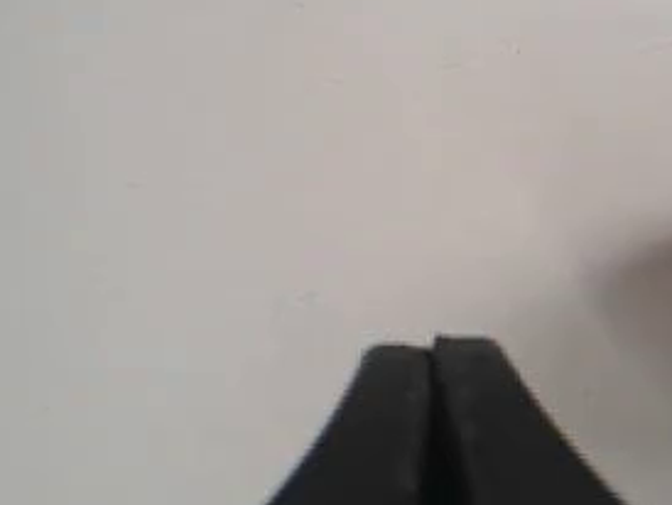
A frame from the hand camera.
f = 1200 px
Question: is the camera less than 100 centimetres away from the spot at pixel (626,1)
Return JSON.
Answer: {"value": true}

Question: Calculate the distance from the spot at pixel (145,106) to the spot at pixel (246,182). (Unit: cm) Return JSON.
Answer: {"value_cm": 6.9}

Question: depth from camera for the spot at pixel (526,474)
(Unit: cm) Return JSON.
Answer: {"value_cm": 8.9}

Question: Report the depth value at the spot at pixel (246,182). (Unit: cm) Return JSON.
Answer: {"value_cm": 43.6}

